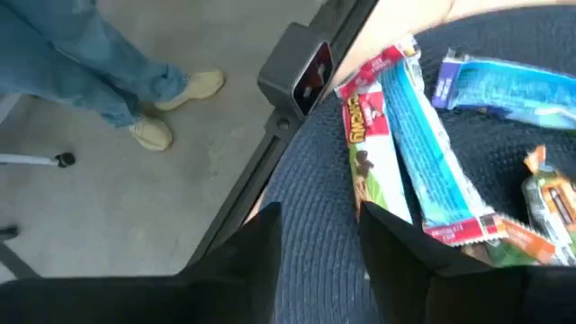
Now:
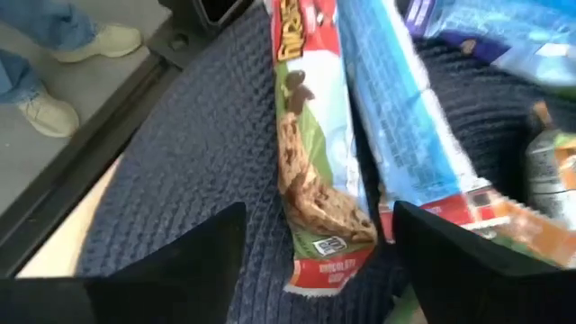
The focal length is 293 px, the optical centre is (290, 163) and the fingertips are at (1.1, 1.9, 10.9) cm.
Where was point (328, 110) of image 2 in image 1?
[383, 172]
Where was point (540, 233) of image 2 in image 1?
[531, 242]
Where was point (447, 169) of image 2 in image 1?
[463, 203]
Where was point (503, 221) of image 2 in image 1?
[503, 235]
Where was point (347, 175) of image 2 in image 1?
[397, 209]
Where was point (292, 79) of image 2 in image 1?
[360, 156]
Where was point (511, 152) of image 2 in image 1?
[518, 183]
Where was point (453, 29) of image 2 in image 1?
[467, 104]
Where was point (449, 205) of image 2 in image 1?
[467, 225]
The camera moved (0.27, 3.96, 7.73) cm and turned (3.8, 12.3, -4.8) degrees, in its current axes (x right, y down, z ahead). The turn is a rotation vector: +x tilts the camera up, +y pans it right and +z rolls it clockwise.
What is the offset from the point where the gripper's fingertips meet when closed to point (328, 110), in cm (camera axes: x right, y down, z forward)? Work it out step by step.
Same point in image 1: (383, 172)
Lens distortion: small
With the camera's turn undone = (383, 172) rotated by (-3.8, -12.3, 4.8) degrees = (316, 196)
Parallax in y = 196 − 110 = 86 px
Pixels from centre = 196 − 163 = 33 px
Depth = (focal length × move down − pixels from centre × move ahead) / parallax = (293 × 3.96 − 33 × 7.73) / 86 = (1160.28 − 255.09) / 86 = 905.19 / 86 = 10.5 cm
Right of the camera = (x − centre x) × depth / focal length = (328 − 290) × 10.5 / 293 = 1.4 cm
Down from the camera = (y − centre y) × depth / focal length = (110 − 163) × 10.5 / 293 = -1.9 cm
From the fingertips = (right, down, depth) − fingertips = (1.4, -1.9, 10.5) − (1.1, 1.9, 10.9) = (0.3, -3.8, -0.4) cm
If I closed now, would that point be between the fingertips? no
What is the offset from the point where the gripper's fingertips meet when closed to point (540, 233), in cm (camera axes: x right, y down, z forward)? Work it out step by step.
Same point in image 1: (531, 242)
Lens distortion: small
With the camera's turn undone = (531, 242) rotated by (-3.8, -12.3, 4.8) degrees = (437, 267)
Parallax in x = 437 − 540 = -103 px
Pixels from centre = 437 − 290 = 147 px
Depth = (focal length × move right − pixels from centre × move ahead) / parallax = (293 × 0.27 − 147 × 7.73) / (-103) = (79.11 − 1136.31) / (-103) = -1057.2 / (-103) = 10.3 cm
Right of the camera = (x − centre x) × depth / focal length = (540 − 290) × 10.3 / 293 = 8.8 cm
Down from the camera = (y − centre y) × depth / focal length = (233 − 163) × 10.3 / 293 = 2.5 cm
From the fingertips = (right, down, depth) − fingertips = (8.8, 2.5, 10.3) − (1.1, 1.9, 10.9) = (7.7, 0.6, -0.6) cm
If I closed now, would that point be between the fingertips? no
